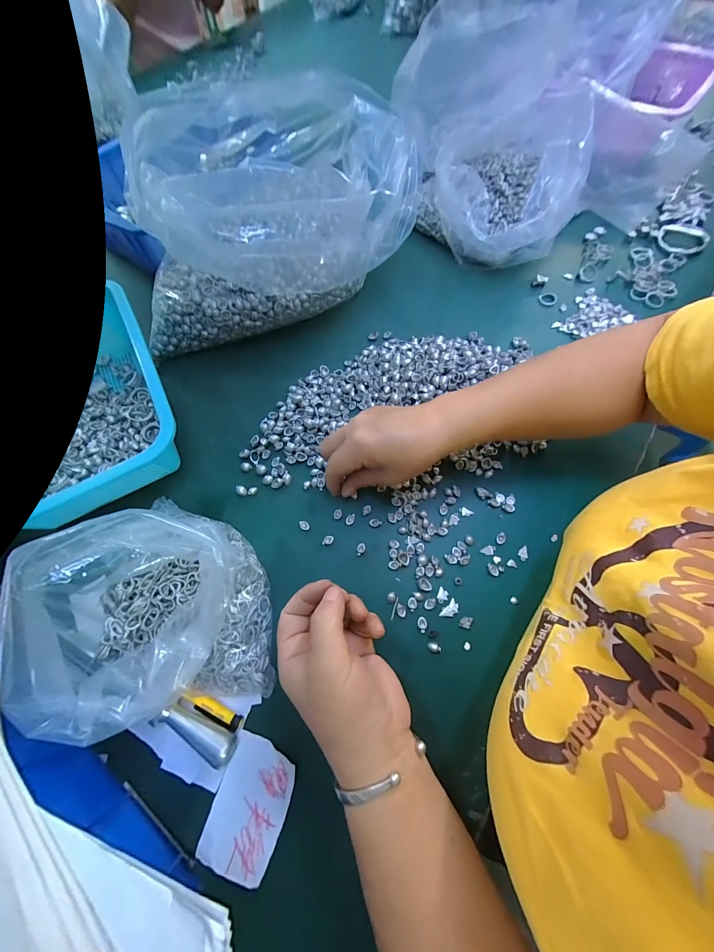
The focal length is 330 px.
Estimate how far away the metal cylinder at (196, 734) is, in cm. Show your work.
Endpoints: (162, 711), (228, 762)
Real span ≈ 6.3 cm
Span in pixels = sqrt((228 - 162)^2 + (762 - 711)^2) = 83 px
Distance from the camera = focal length * real span / span in pixels = 330 * 6.3 / 83 = 25.0 cm
